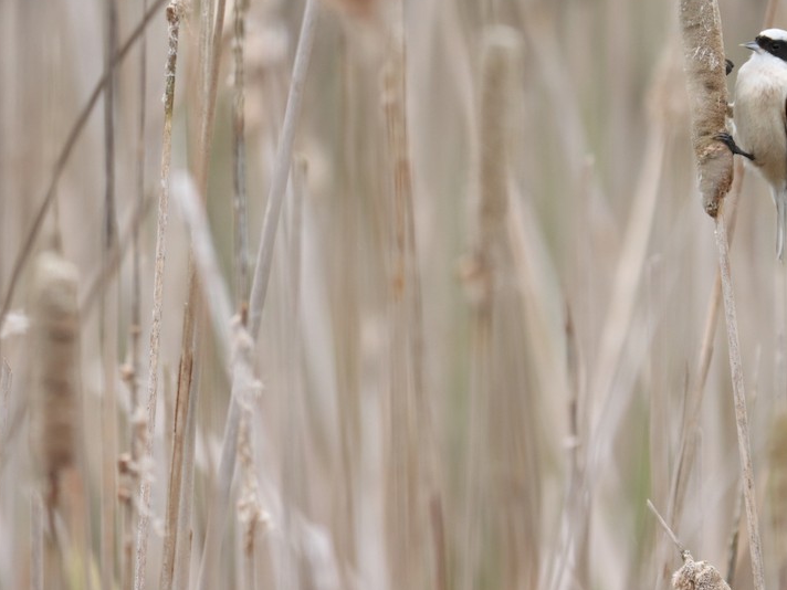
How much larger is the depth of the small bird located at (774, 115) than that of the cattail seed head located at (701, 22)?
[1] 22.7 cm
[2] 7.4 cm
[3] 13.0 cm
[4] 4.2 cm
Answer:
[3]
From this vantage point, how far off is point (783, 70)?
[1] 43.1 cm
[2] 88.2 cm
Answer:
[2]
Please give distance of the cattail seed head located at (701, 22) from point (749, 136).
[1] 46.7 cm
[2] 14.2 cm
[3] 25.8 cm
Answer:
[2]
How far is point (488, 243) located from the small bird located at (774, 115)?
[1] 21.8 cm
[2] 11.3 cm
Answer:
[1]
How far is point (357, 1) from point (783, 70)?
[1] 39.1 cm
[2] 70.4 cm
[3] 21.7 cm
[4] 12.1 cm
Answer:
[3]
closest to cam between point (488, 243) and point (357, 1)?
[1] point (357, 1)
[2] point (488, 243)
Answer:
[1]
